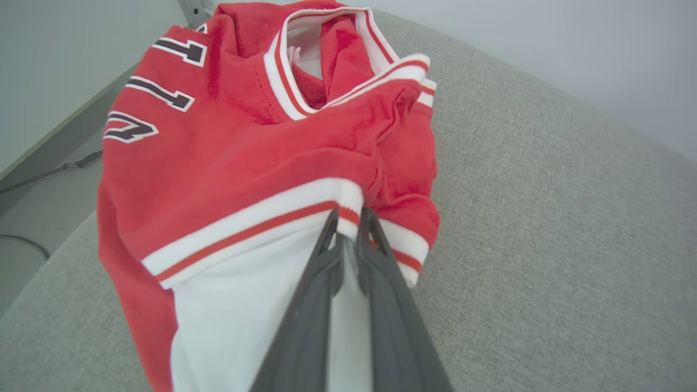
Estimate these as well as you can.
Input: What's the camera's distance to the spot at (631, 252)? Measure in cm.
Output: 15.9 cm
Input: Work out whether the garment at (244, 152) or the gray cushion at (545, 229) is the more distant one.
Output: The gray cushion
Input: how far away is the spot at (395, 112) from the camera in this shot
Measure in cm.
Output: 10.8 cm
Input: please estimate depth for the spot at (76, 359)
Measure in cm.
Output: 13.9 cm
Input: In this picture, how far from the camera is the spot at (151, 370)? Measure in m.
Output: 0.121 m
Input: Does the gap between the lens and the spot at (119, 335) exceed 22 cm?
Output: No
